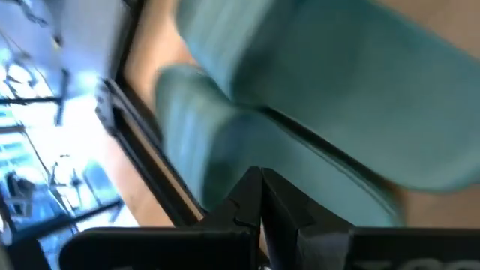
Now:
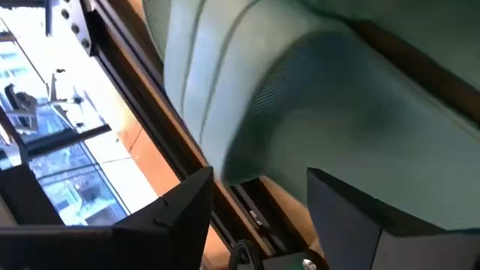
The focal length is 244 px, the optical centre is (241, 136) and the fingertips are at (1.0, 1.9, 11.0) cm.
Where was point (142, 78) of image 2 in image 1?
[148, 150]
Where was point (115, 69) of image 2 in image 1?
[129, 144]
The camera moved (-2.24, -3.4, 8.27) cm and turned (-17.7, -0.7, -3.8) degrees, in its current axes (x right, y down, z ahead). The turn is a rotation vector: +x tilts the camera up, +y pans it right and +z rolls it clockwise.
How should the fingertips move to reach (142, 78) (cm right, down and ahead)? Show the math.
In image 1: (148, 150)
Lens distortion: small, but the shift is too small to rely on once the turn is undone
Depth by eye ≈ 23.9 cm
Right of the camera ≈ -9.8 cm
Down from the camera ≈ -5.8 cm
From the fingertips = (right, down, depth) − fingertips = (-9.8, -5.8, 23.9) − (1.0, 1.9, 11.0) = (-10.8, -7.7, 12.9) cm
Between the fingers? no
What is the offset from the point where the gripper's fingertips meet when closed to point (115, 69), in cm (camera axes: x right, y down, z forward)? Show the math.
In image 1: (129, 144)
Lens distortion: small
Without the rotation = (129, 144) rotated by (17.7, 0.7, 3.8) degrees = (130, 59)
Shift in x = 130 − 115 = 15 px
Pixels from centre = 130 − 241 = -111 px
Depth = (focal length × move right − pixels from centre × move ahead) / shift = (244 × (-2.24) − (-111) × 8.27) / 15 = (-546.56 − (-917.97)) / 15 = 371.41 / 15 = 24.8 cm
Right of the camera ≈ -13.1 cm
Down from the camera ≈ -6.9 cm
From the fingertips = (right, down, depth) − fingertips = (-13.1, -6.9, 24.8) − (1.0, 1.9, 11.0) = (-14.1, -8.8, 13.8) cm
Between the fingers? no
